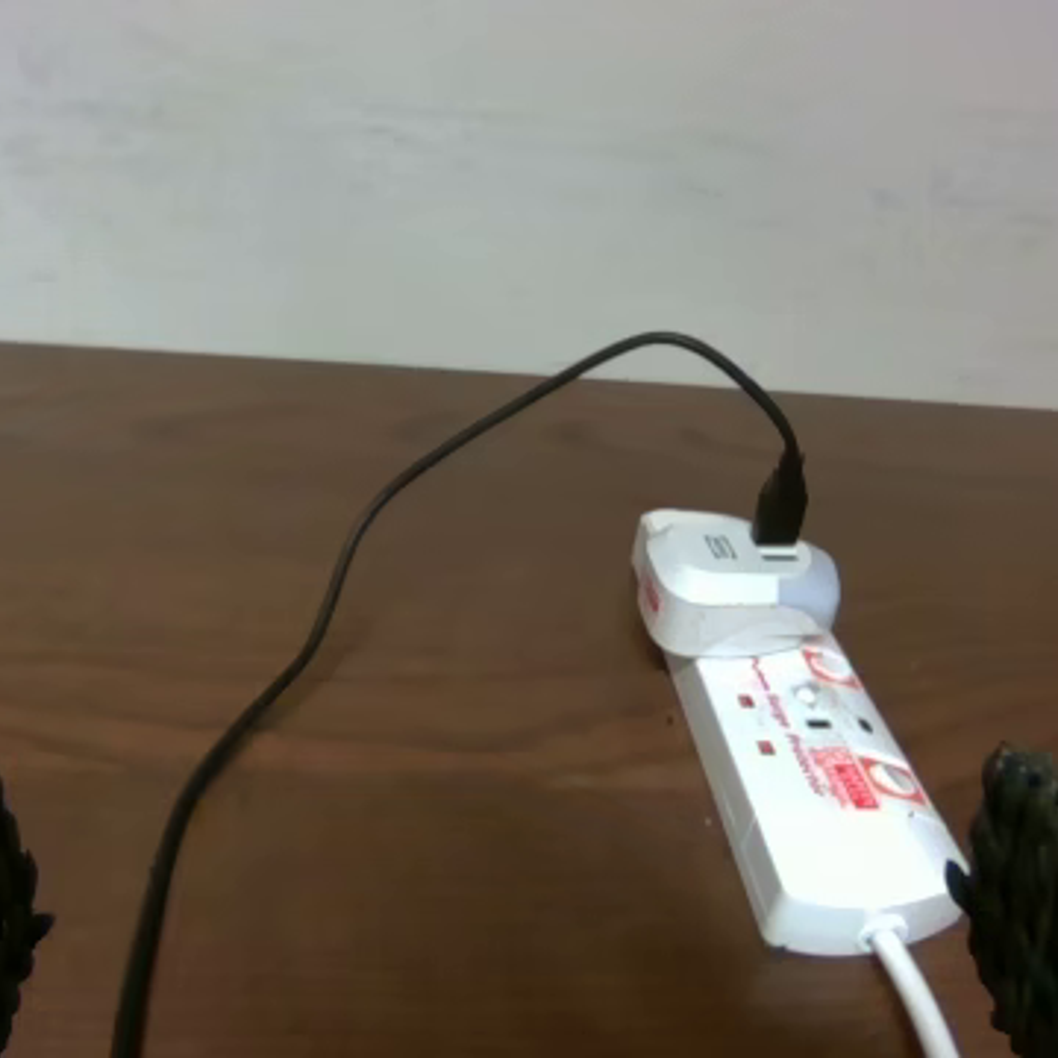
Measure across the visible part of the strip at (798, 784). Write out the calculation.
Physical span ≈ 6.3 cm
Edge pixels: (718, 815), (896, 747)
Span in pixels = √((896 − 718)² + (815 − 747)²) = 191 px
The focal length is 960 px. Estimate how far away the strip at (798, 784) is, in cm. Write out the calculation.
Depth = focal length × physical span ÷ span in pixels = 960 × 6.3 ÷ 191 = 31.7 cm
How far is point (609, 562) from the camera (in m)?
0.441
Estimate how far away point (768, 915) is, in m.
0.271
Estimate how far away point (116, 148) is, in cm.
54.0
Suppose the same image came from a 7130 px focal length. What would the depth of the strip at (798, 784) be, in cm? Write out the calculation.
Depth = focal length × physical span ÷ span in pixels = 7130 × 6.3 ÷ 191 = 235.2 cm
